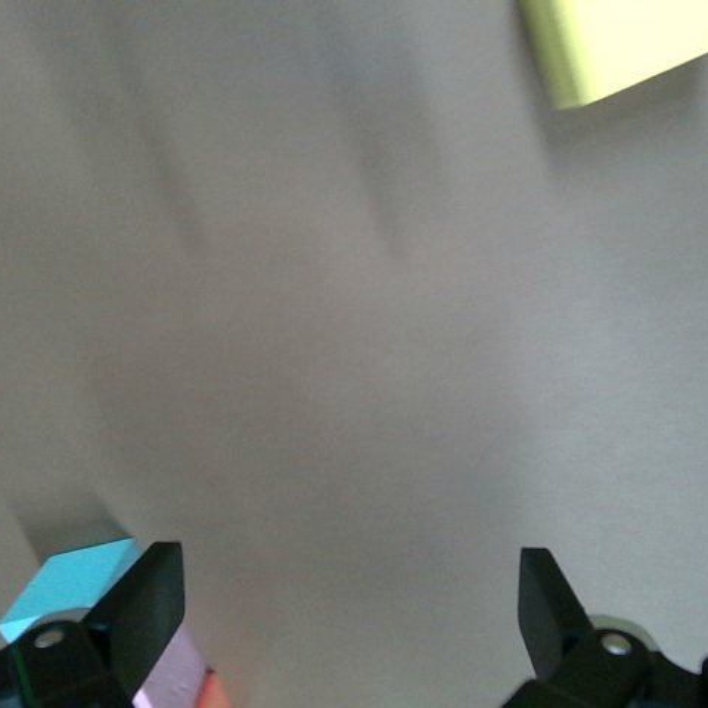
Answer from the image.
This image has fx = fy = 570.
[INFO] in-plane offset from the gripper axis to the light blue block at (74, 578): 18.1 cm left, then 8.6 cm down
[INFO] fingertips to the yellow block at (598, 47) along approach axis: 3.7 cm
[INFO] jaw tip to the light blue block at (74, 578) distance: 26.5 cm
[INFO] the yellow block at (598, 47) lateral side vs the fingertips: Right
